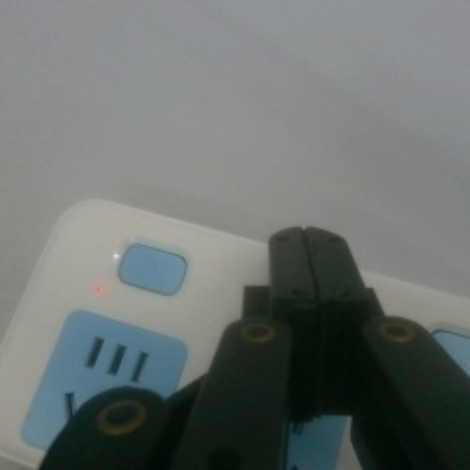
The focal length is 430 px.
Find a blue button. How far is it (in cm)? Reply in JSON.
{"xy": [151, 269], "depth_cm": 11.7}
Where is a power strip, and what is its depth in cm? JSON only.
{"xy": [132, 302], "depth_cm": 11.4}
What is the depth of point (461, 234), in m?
0.149
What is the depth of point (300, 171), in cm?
15.7
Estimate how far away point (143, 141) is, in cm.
16.2
